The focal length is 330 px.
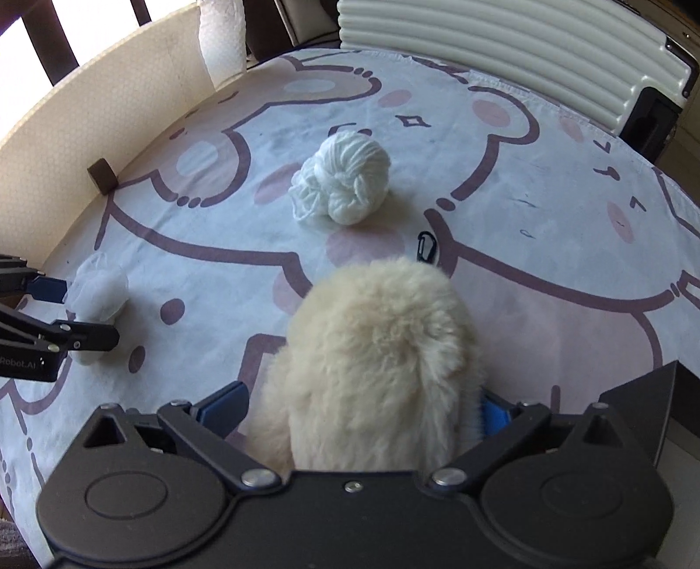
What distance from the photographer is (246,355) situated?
7.32 inches

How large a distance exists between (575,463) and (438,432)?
0.159ft

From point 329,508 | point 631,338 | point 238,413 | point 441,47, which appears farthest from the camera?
point 441,47

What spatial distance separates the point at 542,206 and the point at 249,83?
0.40m

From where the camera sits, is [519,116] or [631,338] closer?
[631,338]

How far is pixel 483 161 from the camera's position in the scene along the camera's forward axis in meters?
0.25

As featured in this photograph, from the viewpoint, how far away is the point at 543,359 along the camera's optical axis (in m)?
0.17

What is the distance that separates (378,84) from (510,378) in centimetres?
34.6

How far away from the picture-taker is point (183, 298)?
0.21 metres

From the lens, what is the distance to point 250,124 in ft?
0.99

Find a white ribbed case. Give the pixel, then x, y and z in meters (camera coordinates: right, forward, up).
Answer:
[525, 48], at (0.205, 0.262, 0.309)

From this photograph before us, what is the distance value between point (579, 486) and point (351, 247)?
0.628 feet

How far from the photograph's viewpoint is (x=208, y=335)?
193 mm

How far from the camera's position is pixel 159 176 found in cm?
28.3

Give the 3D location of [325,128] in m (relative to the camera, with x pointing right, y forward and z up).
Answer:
(-0.030, 0.284, 0.171)

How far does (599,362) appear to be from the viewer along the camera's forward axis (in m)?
0.17

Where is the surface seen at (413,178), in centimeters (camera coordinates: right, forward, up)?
(4.6, 24.4, 10.0)

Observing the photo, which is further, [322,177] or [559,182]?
[559,182]

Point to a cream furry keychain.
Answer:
[376, 350]
